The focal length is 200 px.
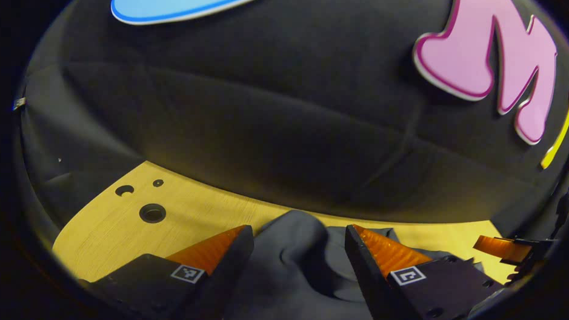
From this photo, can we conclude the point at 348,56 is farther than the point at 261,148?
No

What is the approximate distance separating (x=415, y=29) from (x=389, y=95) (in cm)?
8.0

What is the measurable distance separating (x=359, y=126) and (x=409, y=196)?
18.0 centimetres

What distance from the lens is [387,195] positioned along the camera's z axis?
27.1 centimetres

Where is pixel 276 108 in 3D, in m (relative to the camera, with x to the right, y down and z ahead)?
(-0.009, -0.060, 0.196)

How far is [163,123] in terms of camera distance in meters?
0.259

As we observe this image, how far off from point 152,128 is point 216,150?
0.138 metres

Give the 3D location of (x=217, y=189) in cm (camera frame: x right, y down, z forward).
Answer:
(-14.4, 7.3, 39.6)

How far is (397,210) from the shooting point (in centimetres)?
30.1

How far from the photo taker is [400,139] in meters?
0.189

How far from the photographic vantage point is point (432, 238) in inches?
12.37

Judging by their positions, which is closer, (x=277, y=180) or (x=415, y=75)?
(x=415, y=75)

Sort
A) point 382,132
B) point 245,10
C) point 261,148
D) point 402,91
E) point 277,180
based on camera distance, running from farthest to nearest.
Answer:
point 277,180 → point 261,148 → point 382,132 → point 402,91 → point 245,10

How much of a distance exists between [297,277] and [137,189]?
36.8cm

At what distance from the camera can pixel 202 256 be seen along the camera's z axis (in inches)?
3.63

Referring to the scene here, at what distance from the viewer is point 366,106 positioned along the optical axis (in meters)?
0.171

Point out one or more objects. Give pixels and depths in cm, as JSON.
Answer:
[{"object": "rumpled grey fabric garment", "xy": [302, 284], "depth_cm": 22.2}]

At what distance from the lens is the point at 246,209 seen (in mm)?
364
